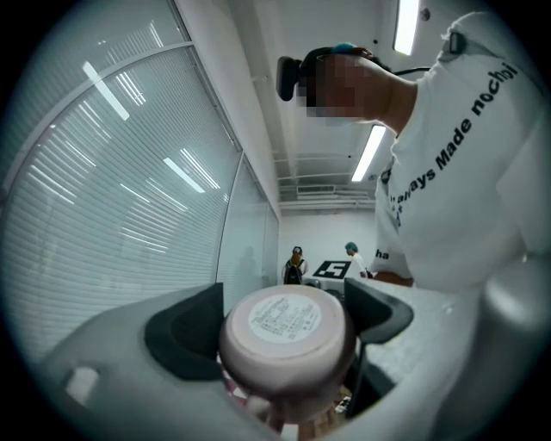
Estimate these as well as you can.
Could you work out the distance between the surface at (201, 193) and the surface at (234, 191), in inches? 18.5 inches
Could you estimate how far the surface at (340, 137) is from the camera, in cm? 220.4 centimeters
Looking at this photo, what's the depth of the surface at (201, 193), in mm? 791 millimeters
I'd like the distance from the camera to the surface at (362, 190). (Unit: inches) 129.4 inches
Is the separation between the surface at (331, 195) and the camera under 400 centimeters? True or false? true
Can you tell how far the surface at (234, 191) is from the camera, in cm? 124.5 centimeters
